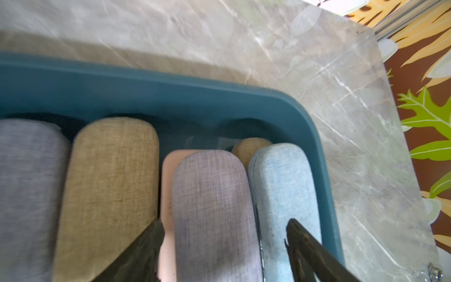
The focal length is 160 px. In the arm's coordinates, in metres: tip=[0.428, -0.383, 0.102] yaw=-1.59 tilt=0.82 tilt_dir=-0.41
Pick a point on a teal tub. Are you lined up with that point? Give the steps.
Teal tub: pixel (202, 114)
Where the gripper would land if it went straight down: (217, 224)
Gap right in the picture ≈ -0.005 m
Gap up in the picture ≈ 0.087 m
Picture right, in the arm's axes = (cos(yaw), sin(yaw)) = (cos(-1.59), sin(-1.59)) = (-0.019, -1.000)
Picture up, in the arm's axes = (-sin(yaw), cos(yaw)) = (1.000, -0.019)
Move = gap right × picture right + gap up × picture up = -0.005 × (-0.019, -1.000) + 0.087 × (1.000, -0.019) = (0.087, 0.003) m
New position = tip + move = (0.428, -0.383) + (0.087, 0.003) = (0.515, -0.380) m
Distance to move = √(0.087² + 0.003²) = 0.087 m
Lined up (within 0.02 m)? 0.087 ≥ 0.02, so no
